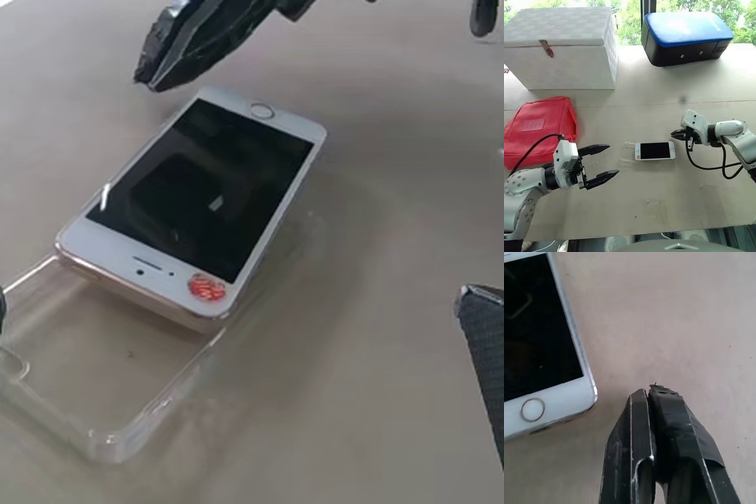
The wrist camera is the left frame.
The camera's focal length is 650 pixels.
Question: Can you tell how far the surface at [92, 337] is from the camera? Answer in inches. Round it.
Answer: 7

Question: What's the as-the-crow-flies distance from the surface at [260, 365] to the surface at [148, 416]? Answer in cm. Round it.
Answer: 4

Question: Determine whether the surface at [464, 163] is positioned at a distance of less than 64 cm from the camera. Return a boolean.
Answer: True

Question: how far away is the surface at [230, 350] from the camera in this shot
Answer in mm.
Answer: 193

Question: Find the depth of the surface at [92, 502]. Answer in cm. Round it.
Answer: 15

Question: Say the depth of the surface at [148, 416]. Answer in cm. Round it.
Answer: 17

